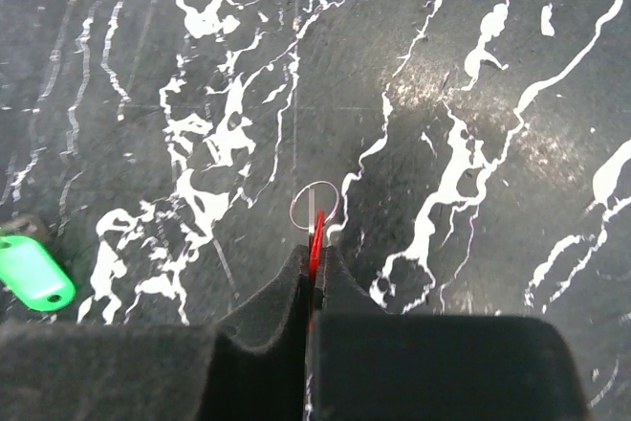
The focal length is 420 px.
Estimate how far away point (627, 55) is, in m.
0.154
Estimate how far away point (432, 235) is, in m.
0.179
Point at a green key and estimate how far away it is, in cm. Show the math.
Pixel: (29, 272)
Edge pixels: (11, 291), (49, 253)
Span in the image = sqrt((49 - 11)^2 + (291 - 253)^2) = 54 px
Physical span: about 2.7 cm
Depth = focal length * physical span / span in the image = 420 * 2.7 / 54 = 21.0 cm
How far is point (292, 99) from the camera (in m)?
0.180
